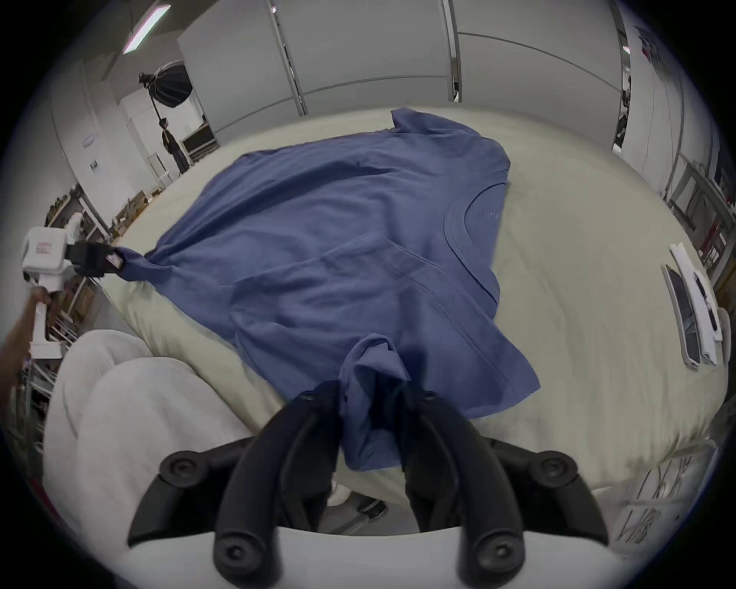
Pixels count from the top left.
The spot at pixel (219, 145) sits 1387 millimetres from the camera.
